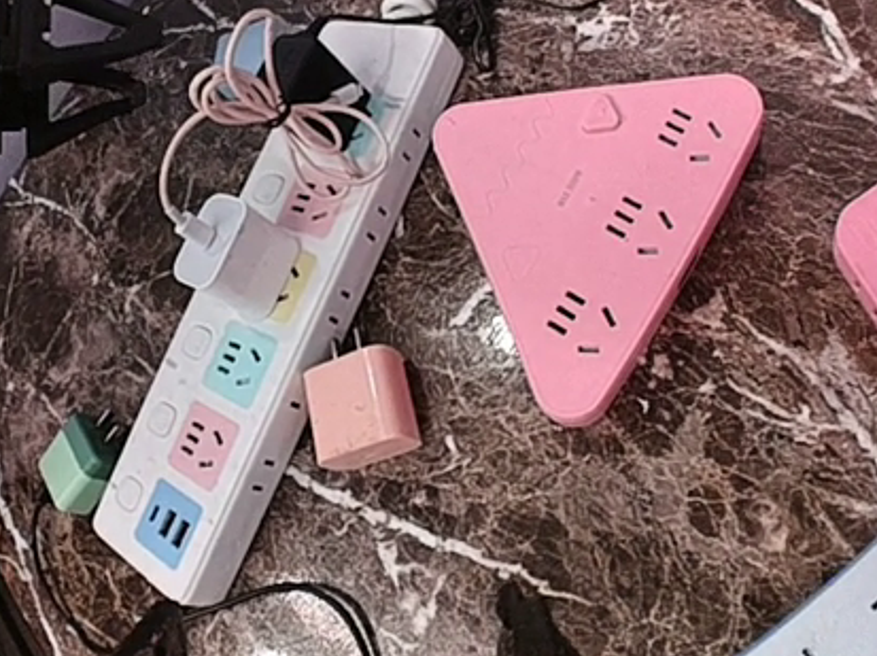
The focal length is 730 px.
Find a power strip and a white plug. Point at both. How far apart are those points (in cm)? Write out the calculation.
Power strip: at (219, 423), depth ≈ 32.3 cm
White plug: at (238, 257), depth ≈ 30.4 cm
Offset across the image ≈ 7.6 cm
Depth offset = 32.3 − 30.4 = 1.9 cm
Total distance = √(offset across the image² + depth offset²) = √(7.6² + 1.9²) = 7.8 cm
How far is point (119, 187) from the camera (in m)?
0.480
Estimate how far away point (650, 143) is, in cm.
25.6
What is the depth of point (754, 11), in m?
0.284
